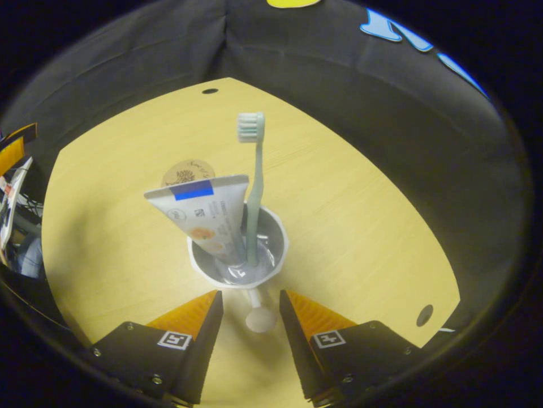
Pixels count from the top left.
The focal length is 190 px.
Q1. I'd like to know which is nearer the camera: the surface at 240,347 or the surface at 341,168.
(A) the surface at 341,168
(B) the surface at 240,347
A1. (B) the surface at 240,347

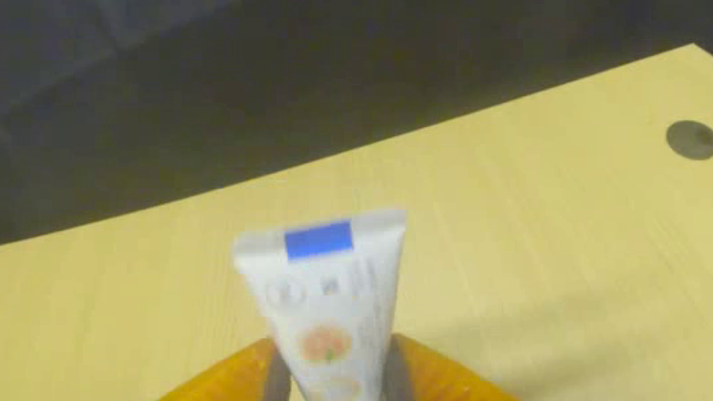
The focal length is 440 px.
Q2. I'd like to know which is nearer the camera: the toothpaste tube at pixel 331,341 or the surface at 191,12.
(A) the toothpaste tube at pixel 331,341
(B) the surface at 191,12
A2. (A) the toothpaste tube at pixel 331,341

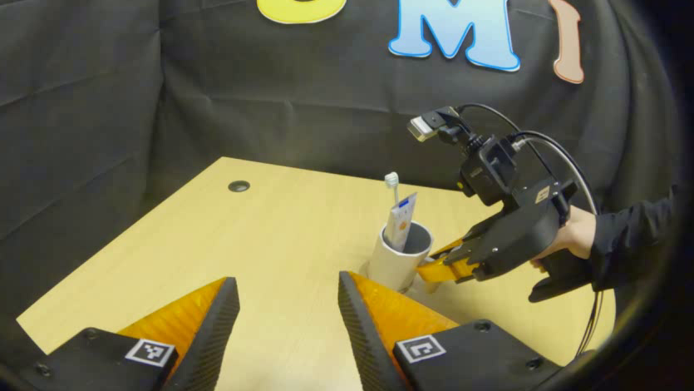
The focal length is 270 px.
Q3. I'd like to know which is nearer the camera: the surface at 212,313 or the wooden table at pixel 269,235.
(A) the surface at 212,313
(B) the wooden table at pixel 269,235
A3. (A) the surface at 212,313

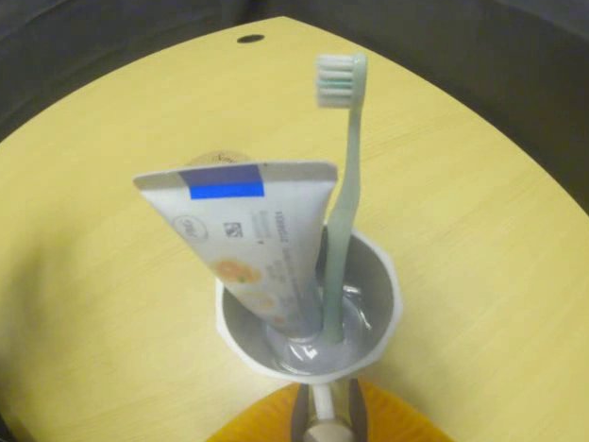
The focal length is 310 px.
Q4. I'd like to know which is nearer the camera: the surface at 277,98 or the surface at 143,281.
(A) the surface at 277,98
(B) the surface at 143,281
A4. (B) the surface at 143,281

